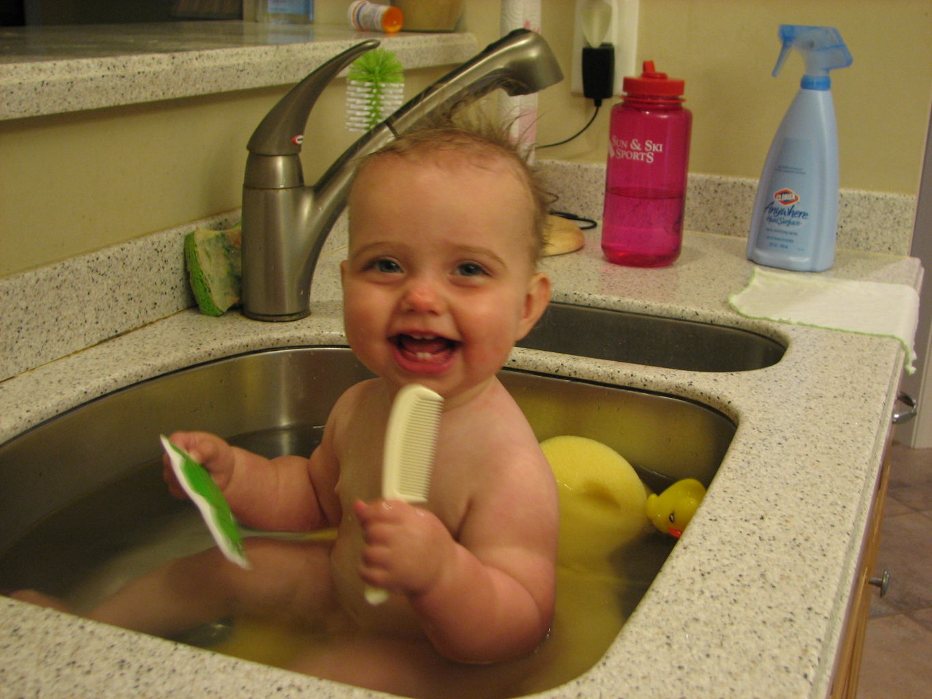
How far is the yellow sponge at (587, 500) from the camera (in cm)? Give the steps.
Edge pixels: (592, 439), (592, 562)
Physical size across the line of sight ≈ 12.3 cm
Size in the image = 562 − 439 = 123 px
Focal length ≈ 920 px
Depth = focal length × physical size / size in the image = 920 × 12.3 / 123 = 92.0 cm
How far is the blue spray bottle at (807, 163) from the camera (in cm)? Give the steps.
Edge pixels: (811, 26), (789, 270)
Physical size across the line of sight ≈ 33.6 cm
Size in the image = √((811 − 789)² + (270 − 26)²) = 245 px
Depth = focal length × physical size / size in the image = 920 × 33.6 / 245 = 126.2 cm
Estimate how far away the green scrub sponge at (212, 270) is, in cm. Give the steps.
Edge pixels: (212, 229), (213, 316)
Physical size across the line of sight ≈ 10.0 cm
Size in the image = √((213 − 212)² + (316 − 229)²) = 87 px
Depth = focal length × physical size / size in the image = 920 × 10.0 / 87 = 105.7 cm
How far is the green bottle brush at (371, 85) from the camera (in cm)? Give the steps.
Edge pixels: (370, 50), (369, 130)
Physical size across the line of sight ≈ 9.1 cm
Size in the image = √((370 − 369)² + (130 − 50)²) = 80 px
Depth = focal length × physical size / size in the image = 920 × 9.1 / 80 = 104.7 cm
